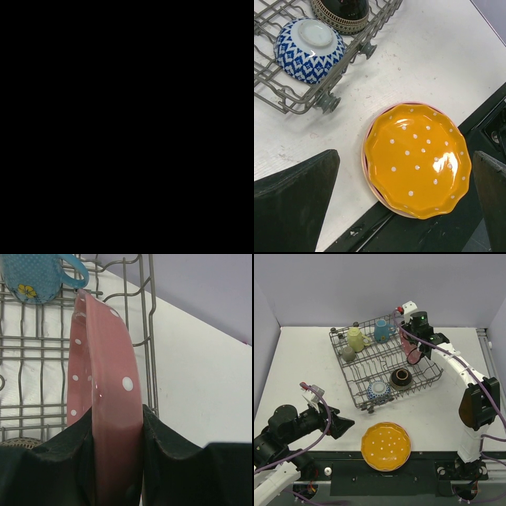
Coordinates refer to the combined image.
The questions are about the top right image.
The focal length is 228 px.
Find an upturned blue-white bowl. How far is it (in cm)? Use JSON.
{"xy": [309, 50], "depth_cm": 34.2}
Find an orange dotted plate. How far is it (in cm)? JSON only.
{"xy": [417, 157], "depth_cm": 39.4}
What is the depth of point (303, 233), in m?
0.102
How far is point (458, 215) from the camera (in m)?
0.427
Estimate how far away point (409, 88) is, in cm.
47.8
